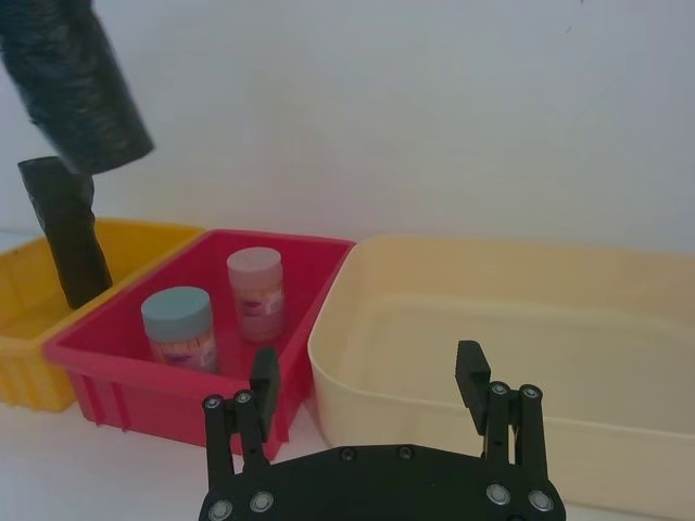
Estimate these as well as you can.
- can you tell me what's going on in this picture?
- a black two-fingered gripper is in front of a row of yellow, red and cream plastic bins against a pale wall, with two lidded jars in the red one and dark wrapped-looking shapes at the left.
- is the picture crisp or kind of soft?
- kind of soft and hazy
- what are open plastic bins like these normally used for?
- storing and sorting things
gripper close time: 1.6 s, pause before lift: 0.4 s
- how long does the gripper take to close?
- 1.6 s
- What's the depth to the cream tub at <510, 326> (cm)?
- 43.5 cm.
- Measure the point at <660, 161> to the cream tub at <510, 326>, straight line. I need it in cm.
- 22.0 cm.
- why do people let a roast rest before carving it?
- resting helps the meat hold on to its juices when it's cut.
